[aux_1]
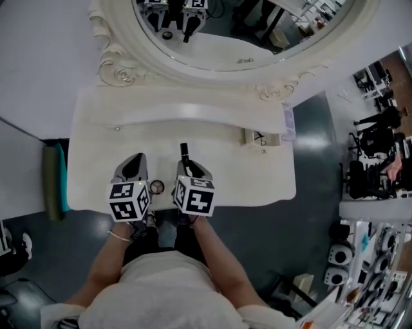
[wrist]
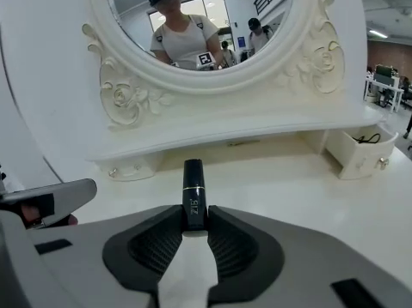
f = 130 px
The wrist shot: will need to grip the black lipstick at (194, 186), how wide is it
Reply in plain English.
A gripper closing on the black lipstick at (194, 186) needs an opening of about 0.021 meters.
